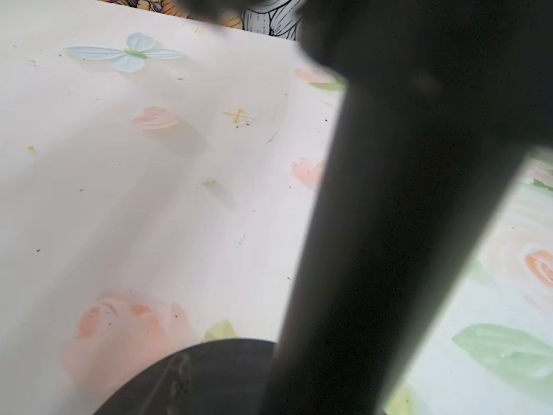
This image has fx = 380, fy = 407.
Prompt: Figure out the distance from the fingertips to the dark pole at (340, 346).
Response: 2.2 inches.

